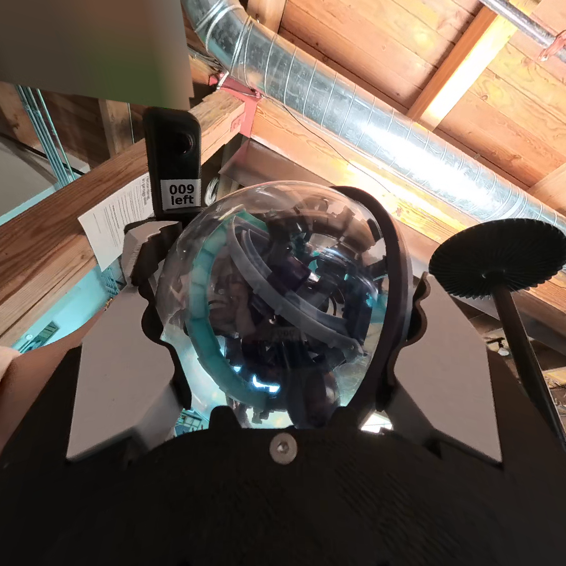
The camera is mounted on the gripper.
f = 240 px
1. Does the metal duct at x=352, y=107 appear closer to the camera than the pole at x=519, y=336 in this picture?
no
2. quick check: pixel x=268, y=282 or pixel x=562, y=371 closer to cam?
pixel x=268, y=282
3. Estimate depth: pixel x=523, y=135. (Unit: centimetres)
178.8 centimetres
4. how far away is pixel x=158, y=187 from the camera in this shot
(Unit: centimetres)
21.6 centimetres
